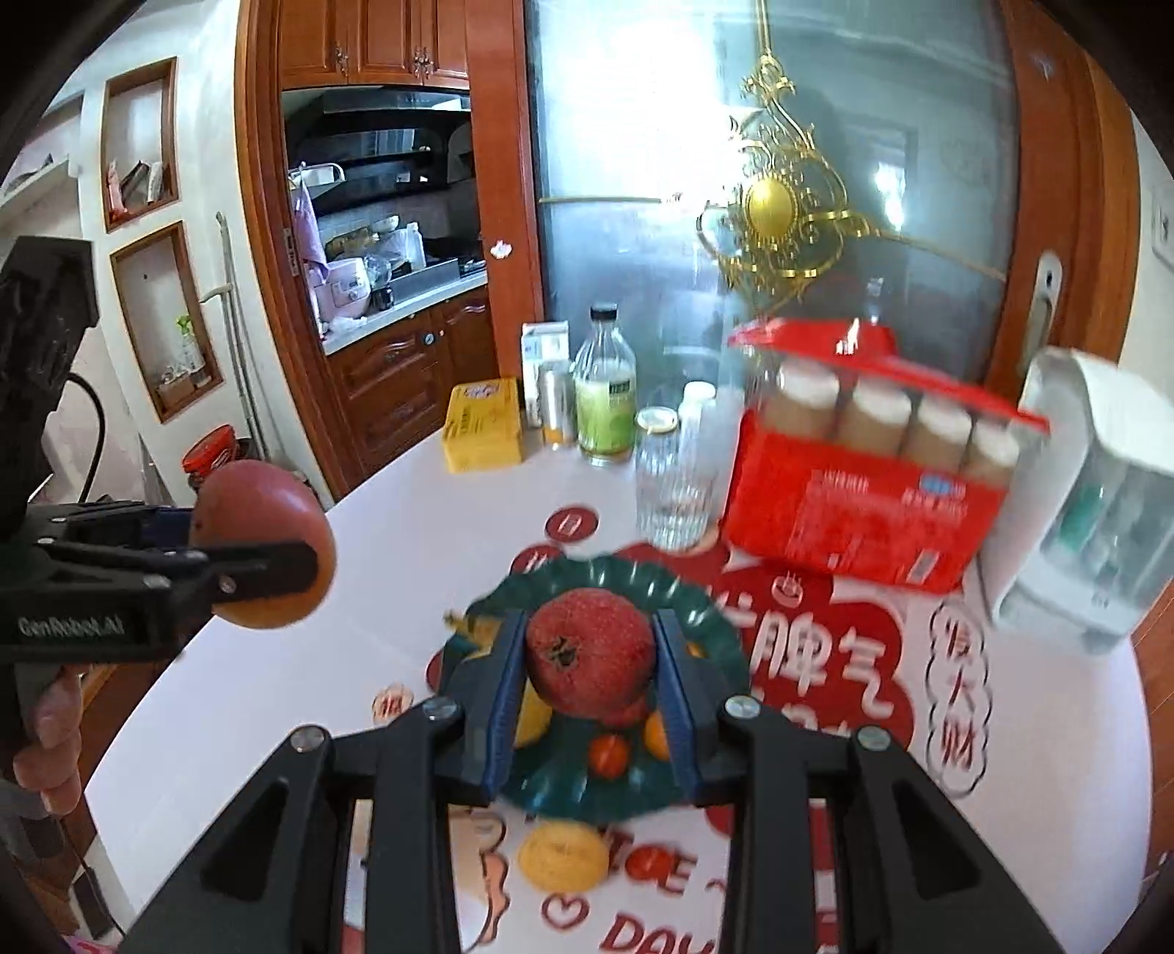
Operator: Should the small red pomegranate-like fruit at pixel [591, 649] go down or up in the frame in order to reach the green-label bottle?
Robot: Up.
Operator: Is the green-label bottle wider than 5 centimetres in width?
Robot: Yes.
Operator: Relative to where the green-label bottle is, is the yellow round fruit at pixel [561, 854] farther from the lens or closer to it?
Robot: Closer.
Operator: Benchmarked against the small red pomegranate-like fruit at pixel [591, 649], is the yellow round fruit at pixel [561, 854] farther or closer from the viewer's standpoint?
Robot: Farther.
